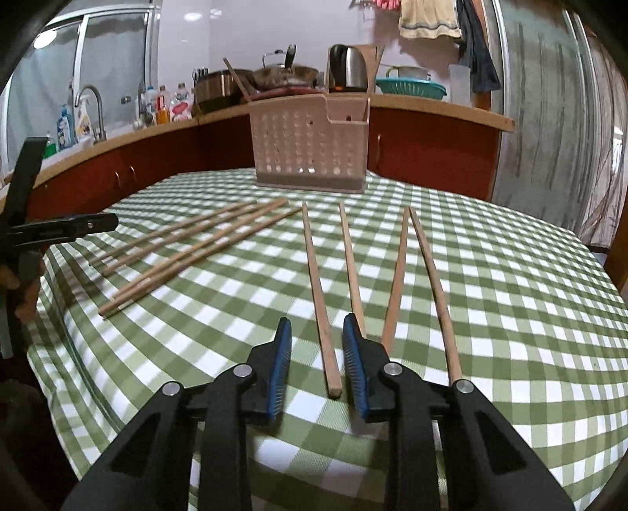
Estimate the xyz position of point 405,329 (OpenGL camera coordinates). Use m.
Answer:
(0.052, -0.038, -0.130)

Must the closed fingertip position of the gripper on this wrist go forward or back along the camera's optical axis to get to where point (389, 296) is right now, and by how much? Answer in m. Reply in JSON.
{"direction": "forward", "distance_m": 0.028}

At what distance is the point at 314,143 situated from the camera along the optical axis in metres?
0.307

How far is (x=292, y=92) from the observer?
0.736m

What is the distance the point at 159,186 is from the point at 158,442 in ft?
2.055

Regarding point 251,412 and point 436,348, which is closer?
point 251,412

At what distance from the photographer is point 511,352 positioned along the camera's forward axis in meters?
0.105

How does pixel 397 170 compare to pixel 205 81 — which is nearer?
pixel 397 170

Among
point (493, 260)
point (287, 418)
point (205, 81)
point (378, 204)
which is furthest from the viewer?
point (205, 81)

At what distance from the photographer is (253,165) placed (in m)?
0.820

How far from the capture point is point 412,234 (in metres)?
0.231

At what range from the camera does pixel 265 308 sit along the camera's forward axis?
15.0 centimetres

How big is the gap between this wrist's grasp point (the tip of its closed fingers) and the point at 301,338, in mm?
10

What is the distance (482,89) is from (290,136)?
3.210 feet

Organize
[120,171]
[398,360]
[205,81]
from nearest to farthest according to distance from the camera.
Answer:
[398,360], [120,171], [205,81]

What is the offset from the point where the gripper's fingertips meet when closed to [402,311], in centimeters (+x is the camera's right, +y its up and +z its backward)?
(5.3, 0.7, -1.4)

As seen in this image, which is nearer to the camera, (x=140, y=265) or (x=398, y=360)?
(x=398, y=360)

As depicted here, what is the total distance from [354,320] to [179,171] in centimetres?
100.0

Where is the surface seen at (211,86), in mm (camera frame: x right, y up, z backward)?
(-480, 817, -802)

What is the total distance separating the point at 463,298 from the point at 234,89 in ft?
3.932

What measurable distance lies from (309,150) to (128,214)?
0.347 metres

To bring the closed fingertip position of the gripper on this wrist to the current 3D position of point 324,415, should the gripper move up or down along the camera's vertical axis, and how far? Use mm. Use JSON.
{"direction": "down", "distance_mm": 30}

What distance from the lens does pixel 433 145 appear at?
1.743 feet

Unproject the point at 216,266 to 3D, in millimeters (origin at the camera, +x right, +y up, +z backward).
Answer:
(-83, -1, -190)

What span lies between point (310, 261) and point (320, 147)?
0.653 feet

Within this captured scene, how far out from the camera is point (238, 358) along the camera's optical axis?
0.391 feet

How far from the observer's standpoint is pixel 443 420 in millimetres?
60
